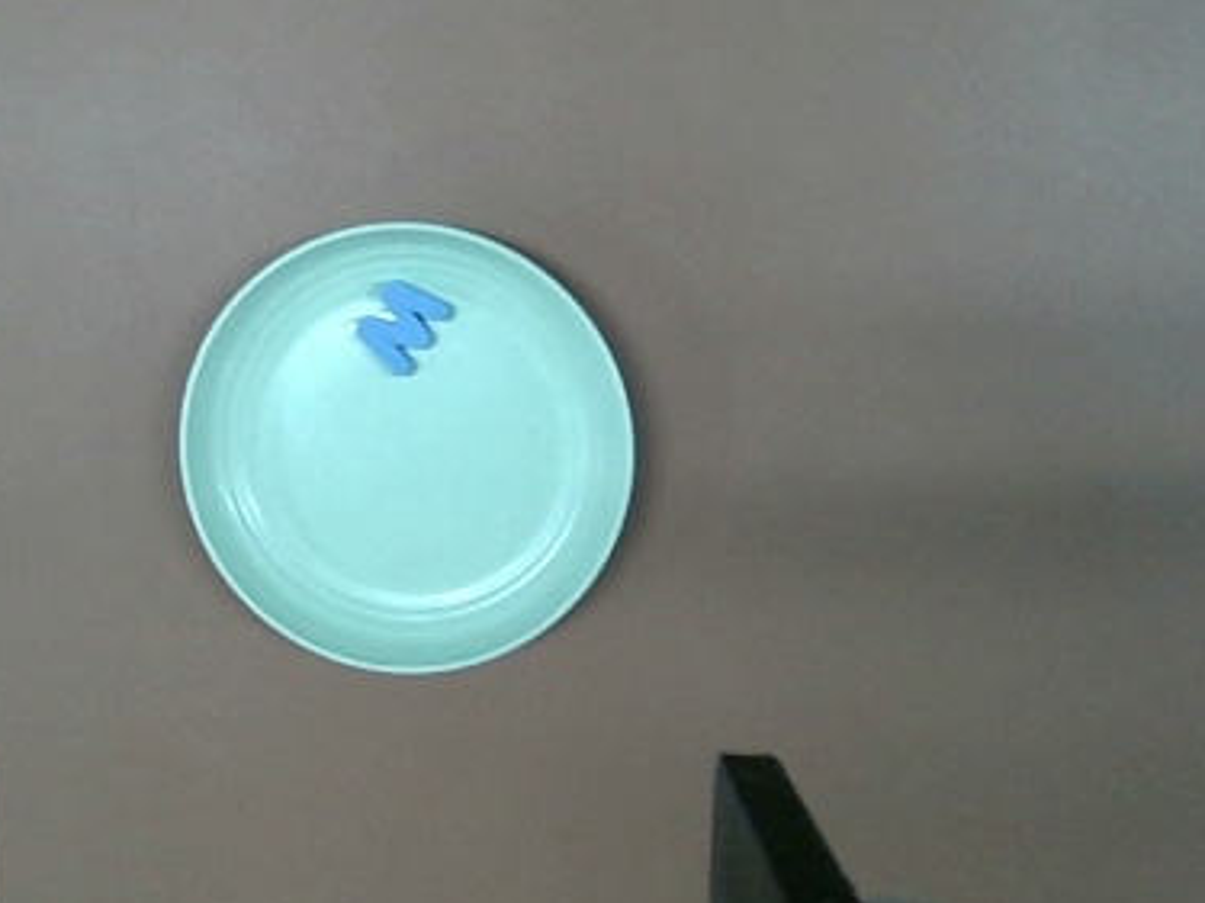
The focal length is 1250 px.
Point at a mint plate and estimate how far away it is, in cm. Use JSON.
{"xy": [409, 448], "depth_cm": 56.3}
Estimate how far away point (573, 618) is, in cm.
56.8
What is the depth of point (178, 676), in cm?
59.2
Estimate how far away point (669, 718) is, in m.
0.568
